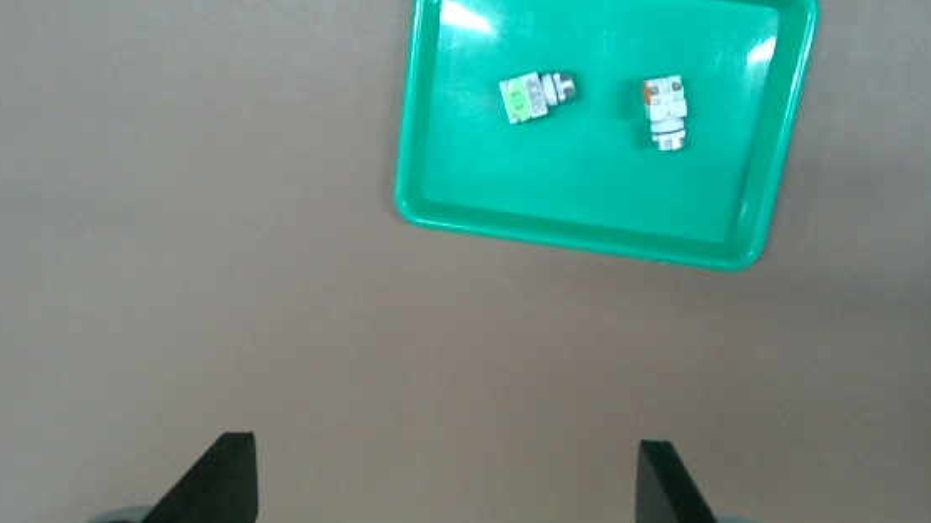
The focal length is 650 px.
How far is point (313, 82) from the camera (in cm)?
59.4
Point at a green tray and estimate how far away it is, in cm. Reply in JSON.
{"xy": [574, 176], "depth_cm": 60.2}
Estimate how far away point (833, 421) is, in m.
0.646
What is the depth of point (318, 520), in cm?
71.1
